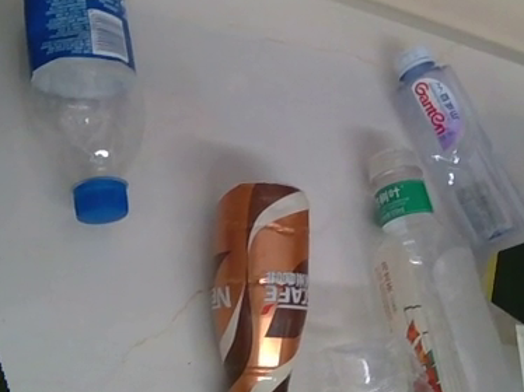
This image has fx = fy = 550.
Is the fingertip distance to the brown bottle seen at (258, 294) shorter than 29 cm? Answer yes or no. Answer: yes
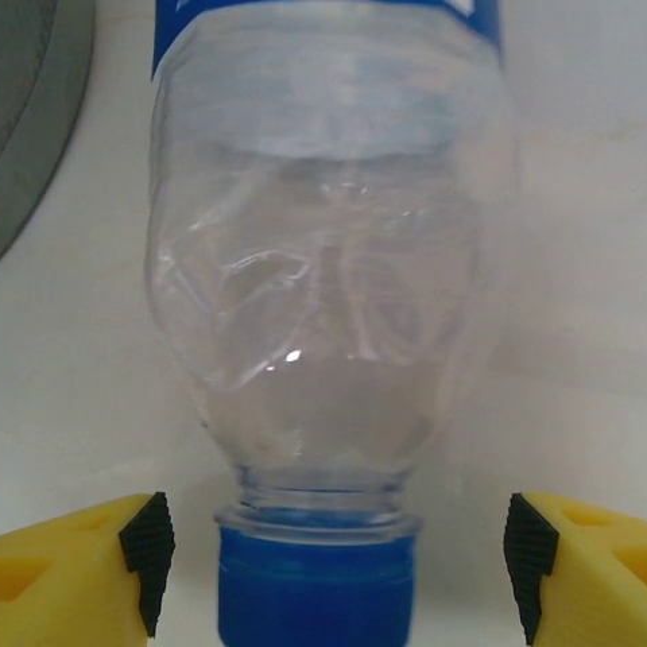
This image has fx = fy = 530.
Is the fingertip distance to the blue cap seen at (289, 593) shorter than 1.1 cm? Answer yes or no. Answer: no
